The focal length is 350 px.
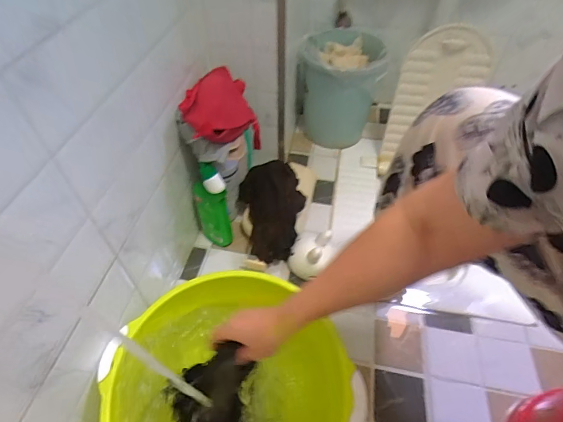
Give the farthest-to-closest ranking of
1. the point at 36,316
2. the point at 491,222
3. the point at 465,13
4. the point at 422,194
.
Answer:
the point at 465,13, the point at 36,316, the point at 422,194, the point at 491,222

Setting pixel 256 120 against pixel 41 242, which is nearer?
pixel 41 242

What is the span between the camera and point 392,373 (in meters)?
0.68

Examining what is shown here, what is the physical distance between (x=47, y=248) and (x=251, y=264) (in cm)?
45.8

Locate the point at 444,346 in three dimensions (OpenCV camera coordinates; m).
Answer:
(0.327, 0.272, 0.712)

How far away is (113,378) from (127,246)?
19.8 centimetres

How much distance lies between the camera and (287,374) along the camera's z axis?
1.951 ft

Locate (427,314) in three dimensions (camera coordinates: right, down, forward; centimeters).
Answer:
(30.9, 22.1, 75.2)

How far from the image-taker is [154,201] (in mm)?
676

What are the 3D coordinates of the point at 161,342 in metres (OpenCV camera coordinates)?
(-0.208, 0.227, 0.599)

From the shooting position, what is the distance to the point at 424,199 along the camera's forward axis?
36.0 centimetres

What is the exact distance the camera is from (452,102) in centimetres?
43.1

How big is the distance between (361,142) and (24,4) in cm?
96.4

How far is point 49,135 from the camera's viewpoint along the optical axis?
379 mm

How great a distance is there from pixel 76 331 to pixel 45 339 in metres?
0.07

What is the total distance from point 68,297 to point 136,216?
183mm

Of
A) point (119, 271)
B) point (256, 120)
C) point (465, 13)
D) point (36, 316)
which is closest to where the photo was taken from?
point (36, 316)

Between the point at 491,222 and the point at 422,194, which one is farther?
the point at 422,194

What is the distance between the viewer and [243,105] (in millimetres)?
766

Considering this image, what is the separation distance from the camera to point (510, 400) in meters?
0.65

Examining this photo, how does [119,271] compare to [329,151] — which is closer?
[119,271]

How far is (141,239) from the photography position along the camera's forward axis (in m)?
0.64

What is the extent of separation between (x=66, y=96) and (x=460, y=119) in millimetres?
461
